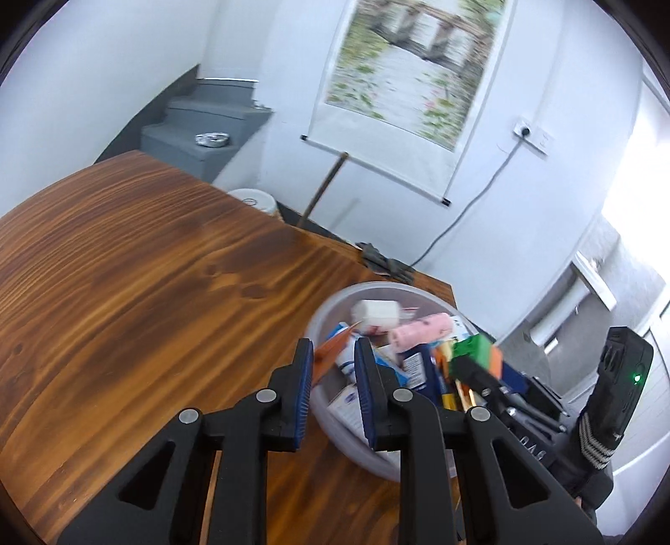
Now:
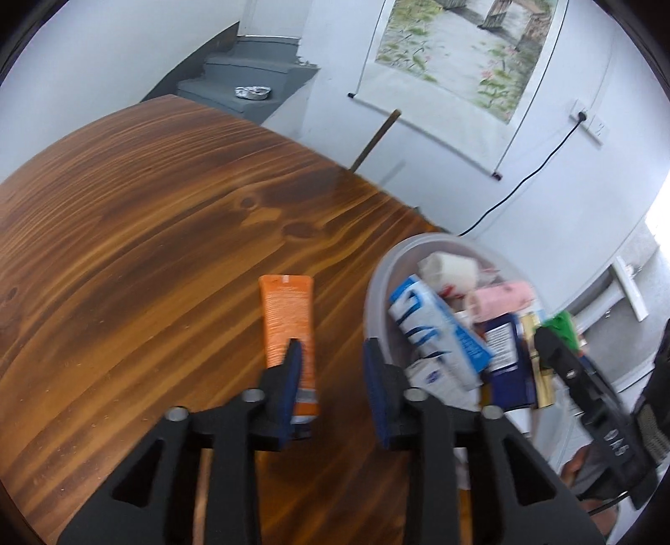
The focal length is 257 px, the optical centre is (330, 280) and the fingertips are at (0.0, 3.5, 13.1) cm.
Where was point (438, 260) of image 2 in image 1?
[364, 307]
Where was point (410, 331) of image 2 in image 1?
[342, 365]
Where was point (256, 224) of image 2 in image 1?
[220, 288]
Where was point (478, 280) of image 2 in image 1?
[400, 318]
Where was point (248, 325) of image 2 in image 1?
[221, 369]
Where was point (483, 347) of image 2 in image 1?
[400, 373]
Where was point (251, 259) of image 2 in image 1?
[220, 317]
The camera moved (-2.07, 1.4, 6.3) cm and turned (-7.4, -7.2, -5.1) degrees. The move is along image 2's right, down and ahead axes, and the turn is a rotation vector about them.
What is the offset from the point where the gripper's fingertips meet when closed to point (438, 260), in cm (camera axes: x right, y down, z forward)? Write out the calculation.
Same point in image 1: (364, 307)
Lens distortion: too large to triangulate
Depth by eye ≈ 19.3 cm
Right of the camera ≈ 8.7 cm
Down from the camera ≈ -1.6 cm
Offset = (right, down, depth) − fingertips = (8.7, -1.6, 19.3) − (0.0, 3.5, 13.1) = (8.7, -5.1, 6.2) cm
Between the fingers? no
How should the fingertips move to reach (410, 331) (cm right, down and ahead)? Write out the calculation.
Same point in image 1: (342, 365)
Lens distortion: too large to triangulate
Depth by eye ≈ 16.8 cm
Right of the camera ≈ 5.5 cm
Down from the camera ≈ 3.5 cm
Offset = (right, down, depth) − fingertips = (5.5, 3.5, 16.8) − (0.0, 3.5, 13.1) = (5.5, 0.0, 3.7) cm
Between the fingers? no
